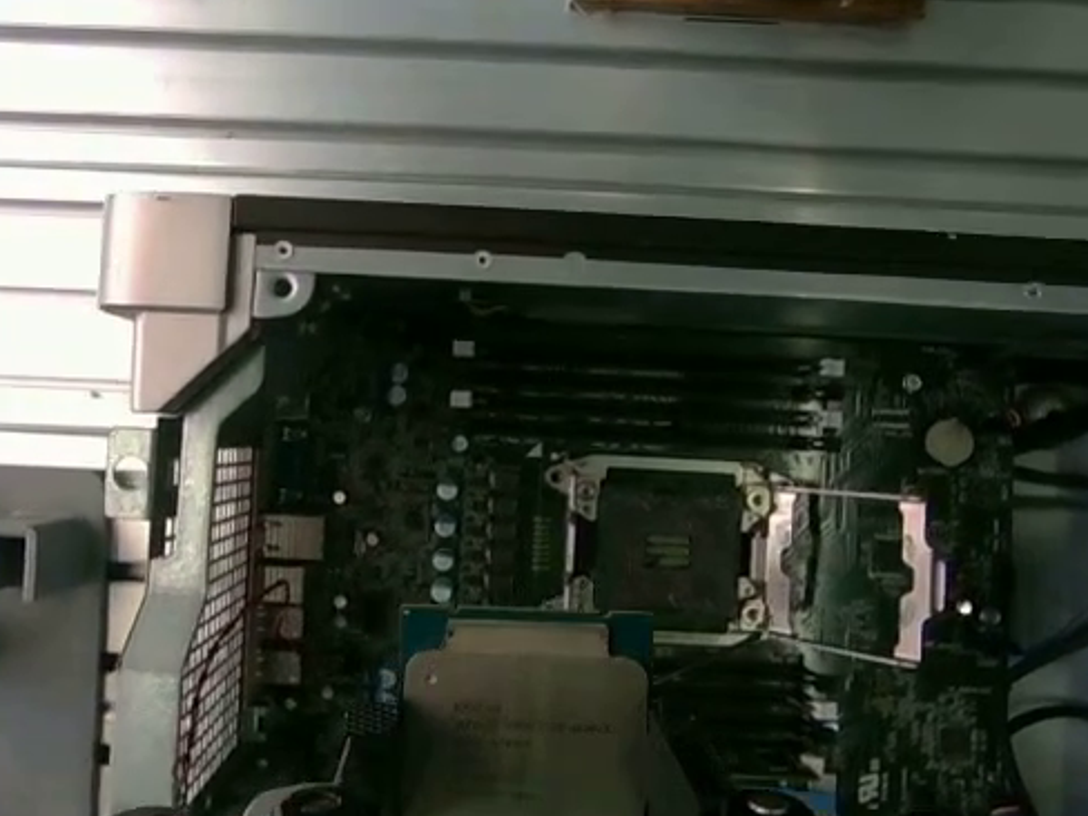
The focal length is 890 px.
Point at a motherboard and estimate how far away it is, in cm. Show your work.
Pixel: (790, 498)
Edge pixels: (260, 544), (1009, 566)
Size in pixels = sqrt((1009 - 260)^2 + (566 - 544)^2) = 749 px
Real size: about 30.4 cm
Distance from the camera = focal length * real size / size in pixels = 890 * 30.4 / 749 = 36.1 cm
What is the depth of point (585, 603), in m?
0.359
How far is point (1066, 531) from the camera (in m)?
0.377
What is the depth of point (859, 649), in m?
0.359
